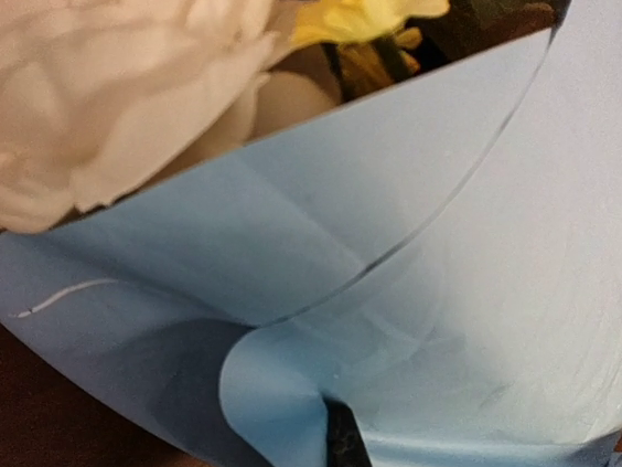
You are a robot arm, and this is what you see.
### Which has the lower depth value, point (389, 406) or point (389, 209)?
Point (389, 209) is closer to the camera.

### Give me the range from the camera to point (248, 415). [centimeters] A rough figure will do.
That's 7 cm.

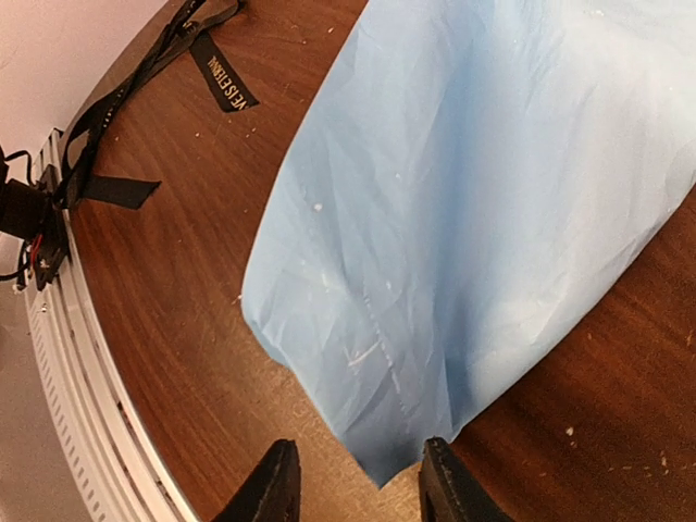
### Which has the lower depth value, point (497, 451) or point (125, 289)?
Point (497, 451) is closer to the camera.

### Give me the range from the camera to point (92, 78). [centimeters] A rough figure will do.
That's 44 cm.

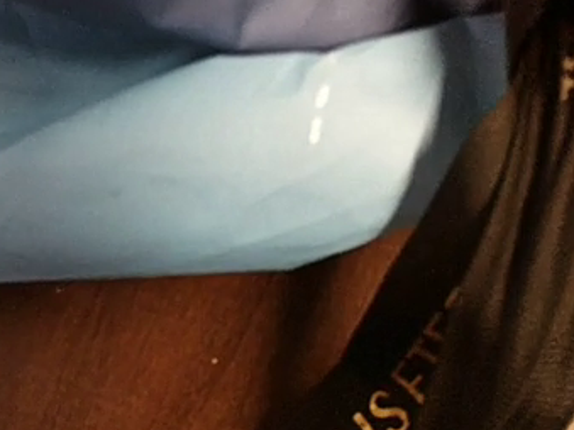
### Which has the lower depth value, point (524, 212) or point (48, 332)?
Point (524, 212) is closer to the camera.

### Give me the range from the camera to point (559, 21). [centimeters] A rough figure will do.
That's 7 cm.

